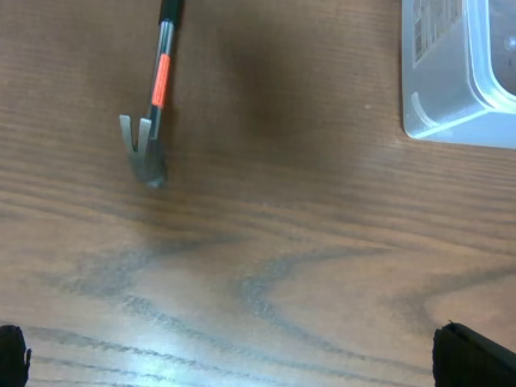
If the gripper and the long orange-red sticker near (162, 75) were listed in the camera's left-to-right order, would the long orange-red sticker near (162, 75) come last?
Options: no | yes
Answer:
no
If the long orange-red sticker near (162, 75) slid sideways at a constant speed, which way, right or left, would get it out of the photo sooner?
Options: right | left
Answer:
left
